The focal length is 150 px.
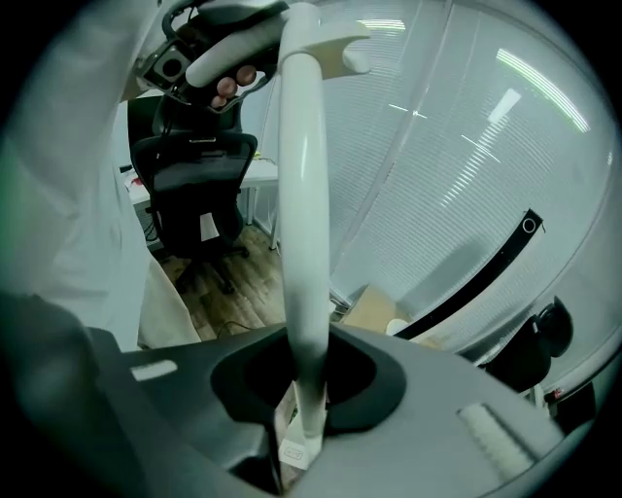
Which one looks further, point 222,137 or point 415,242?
point 415,242

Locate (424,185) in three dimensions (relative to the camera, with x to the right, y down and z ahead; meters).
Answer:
(0.568, -0.326, 0.591)

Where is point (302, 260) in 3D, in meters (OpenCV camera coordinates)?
(-0.003, 0.004, 0.065)

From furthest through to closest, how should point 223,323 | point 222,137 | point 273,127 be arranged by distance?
point 273,127 > point 223,323 > point 222,137

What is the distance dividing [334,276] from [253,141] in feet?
3.501

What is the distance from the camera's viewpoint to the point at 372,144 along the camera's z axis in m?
0.669

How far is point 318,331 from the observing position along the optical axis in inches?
2.90

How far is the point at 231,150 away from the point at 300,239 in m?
0.691

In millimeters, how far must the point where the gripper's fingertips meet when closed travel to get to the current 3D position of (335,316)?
1134

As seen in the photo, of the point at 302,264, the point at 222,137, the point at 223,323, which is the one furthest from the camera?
the point at 223,323

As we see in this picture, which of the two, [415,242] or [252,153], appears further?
[415,242]

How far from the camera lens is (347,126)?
0.707 meters

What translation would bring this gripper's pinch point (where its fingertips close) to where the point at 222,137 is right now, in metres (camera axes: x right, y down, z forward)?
(-0.323, -0.475, 0.313)

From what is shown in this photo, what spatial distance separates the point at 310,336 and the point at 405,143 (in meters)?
0.900

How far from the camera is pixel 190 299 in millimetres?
873

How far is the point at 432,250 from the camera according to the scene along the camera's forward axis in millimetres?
662

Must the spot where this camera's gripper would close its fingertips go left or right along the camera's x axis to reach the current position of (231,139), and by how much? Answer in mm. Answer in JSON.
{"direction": "left", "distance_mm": 304}

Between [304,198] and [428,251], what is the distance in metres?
0.898

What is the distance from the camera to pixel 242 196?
1.519 m

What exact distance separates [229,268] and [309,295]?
4.304ft

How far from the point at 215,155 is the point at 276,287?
3.278 feet

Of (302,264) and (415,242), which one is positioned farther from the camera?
(415,242)

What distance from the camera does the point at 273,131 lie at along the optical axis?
104.1cm

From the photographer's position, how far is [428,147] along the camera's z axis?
0.505 meters

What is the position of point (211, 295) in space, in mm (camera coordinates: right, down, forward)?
(-744, 336, 957)

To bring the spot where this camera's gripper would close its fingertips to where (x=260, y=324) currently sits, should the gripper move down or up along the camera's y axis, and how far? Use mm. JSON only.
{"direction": "down", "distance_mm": 460}

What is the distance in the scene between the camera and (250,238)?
4.930 ft
